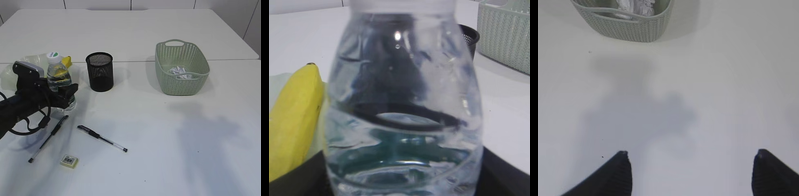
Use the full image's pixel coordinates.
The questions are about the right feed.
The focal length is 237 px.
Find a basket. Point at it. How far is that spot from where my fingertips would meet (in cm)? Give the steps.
Where the fingertips would meet: at (691, 157), depth ≈ 12.1 cm
Basket: at (625, 24), depth ≈ 35.7 cm
Ahead = object depth − fingertip depth = 35.7 − 12.1 = 23.6 cm
Right of the fingertips ≈ -10.1 cm
Down from the fingertips ≈ -14.9 cm
Straight-line distance = √(ahead² + right² + down²) = √(23.6² + (-10.1)² + (-14.9)²) = 29.7 cm
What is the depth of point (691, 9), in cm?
45.9
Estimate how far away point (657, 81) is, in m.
0.409
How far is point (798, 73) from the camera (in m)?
0.446
